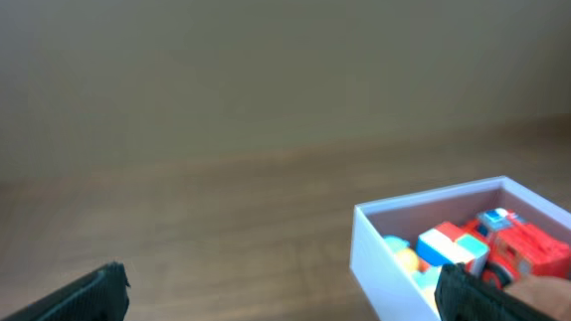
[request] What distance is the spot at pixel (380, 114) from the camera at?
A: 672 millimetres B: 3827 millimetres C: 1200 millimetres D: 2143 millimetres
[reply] A
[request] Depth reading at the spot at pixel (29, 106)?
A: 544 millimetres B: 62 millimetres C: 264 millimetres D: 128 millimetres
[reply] A
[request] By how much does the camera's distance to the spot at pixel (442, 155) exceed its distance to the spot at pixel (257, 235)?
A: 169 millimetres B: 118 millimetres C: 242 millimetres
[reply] A
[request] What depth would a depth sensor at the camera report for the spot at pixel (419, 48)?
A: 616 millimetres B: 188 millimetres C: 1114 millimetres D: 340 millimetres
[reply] A
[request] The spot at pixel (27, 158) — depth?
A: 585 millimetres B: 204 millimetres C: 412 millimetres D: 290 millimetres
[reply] A
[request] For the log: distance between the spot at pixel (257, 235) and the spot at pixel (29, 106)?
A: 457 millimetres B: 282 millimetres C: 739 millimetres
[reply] A
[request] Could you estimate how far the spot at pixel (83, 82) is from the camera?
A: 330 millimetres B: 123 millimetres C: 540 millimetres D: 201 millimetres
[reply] C
